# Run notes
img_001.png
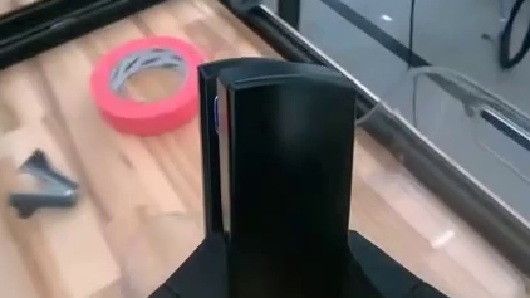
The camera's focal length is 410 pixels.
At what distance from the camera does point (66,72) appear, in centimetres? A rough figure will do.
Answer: Roughly 45 centimeters.
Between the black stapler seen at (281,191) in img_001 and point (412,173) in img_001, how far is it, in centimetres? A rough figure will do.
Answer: Roughly 30 centimeters.
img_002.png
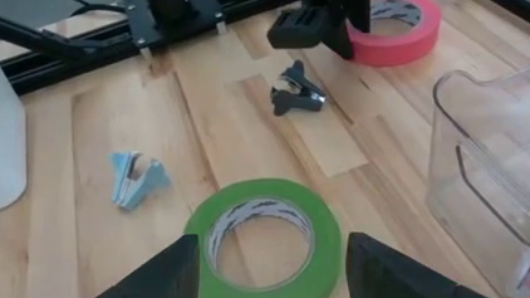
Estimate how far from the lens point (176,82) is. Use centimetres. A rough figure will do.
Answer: Roughly 50 centimeters.
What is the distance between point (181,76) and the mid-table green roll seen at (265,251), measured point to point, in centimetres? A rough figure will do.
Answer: Roughly 27 centimeters.
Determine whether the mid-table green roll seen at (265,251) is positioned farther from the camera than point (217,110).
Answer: No.
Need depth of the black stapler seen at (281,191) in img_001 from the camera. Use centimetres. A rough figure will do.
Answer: Roughly 9 centimeters.
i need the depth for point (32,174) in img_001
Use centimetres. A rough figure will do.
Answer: Roughly 36 centimeters.
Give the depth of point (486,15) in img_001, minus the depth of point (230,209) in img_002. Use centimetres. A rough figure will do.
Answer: 168 centimeters.
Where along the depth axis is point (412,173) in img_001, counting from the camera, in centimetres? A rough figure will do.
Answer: Roughly 36 centimeters.
